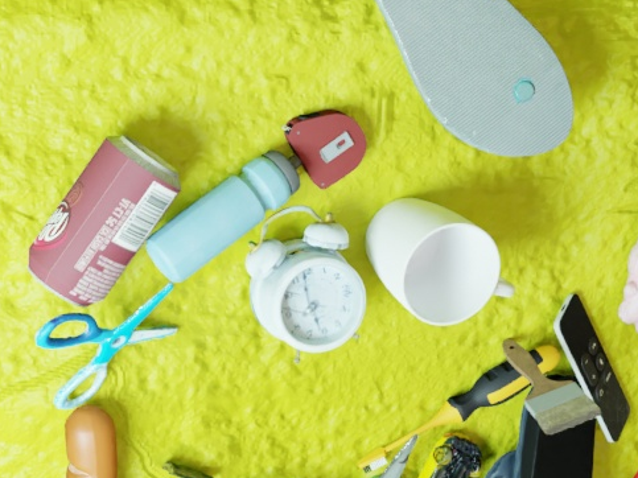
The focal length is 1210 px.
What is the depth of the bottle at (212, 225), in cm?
87.9
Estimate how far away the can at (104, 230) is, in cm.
84.6
